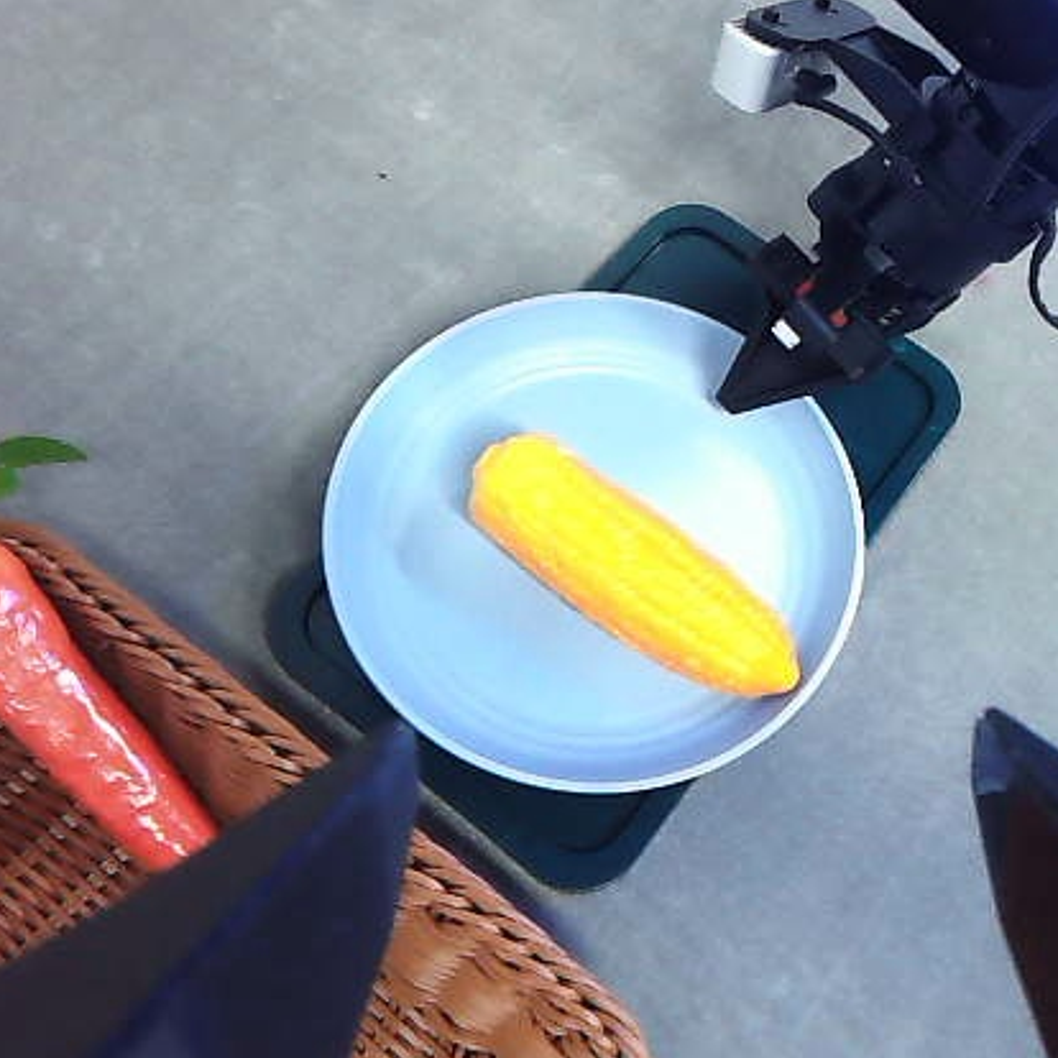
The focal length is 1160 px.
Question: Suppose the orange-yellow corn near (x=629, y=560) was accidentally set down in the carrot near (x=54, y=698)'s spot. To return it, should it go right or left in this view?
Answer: Right

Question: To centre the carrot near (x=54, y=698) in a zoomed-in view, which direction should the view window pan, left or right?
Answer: Left

